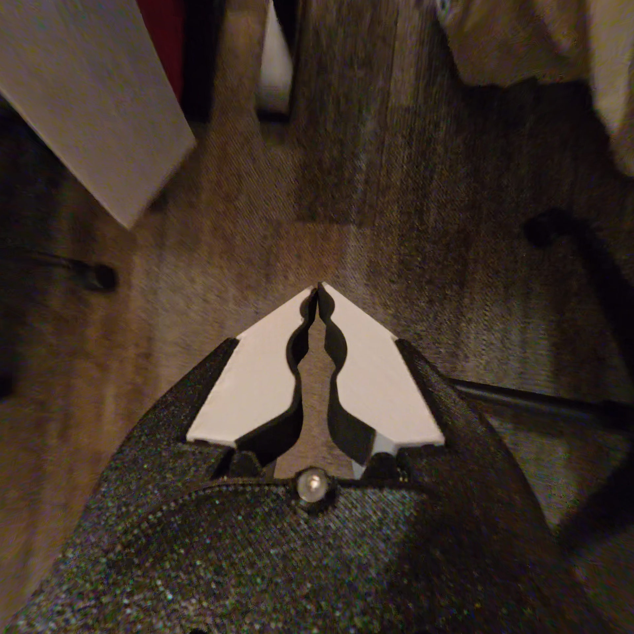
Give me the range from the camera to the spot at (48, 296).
686 mm
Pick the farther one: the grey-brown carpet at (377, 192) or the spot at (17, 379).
the spot at (17, 379)
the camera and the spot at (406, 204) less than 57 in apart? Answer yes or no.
yes
